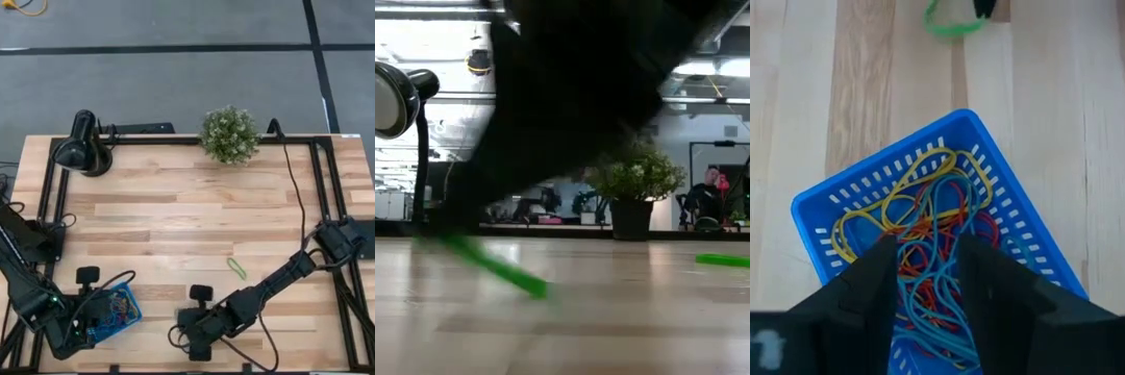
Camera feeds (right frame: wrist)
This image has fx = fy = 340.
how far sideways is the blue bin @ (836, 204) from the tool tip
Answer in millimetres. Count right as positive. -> -49
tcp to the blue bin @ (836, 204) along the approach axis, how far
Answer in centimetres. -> 9.5
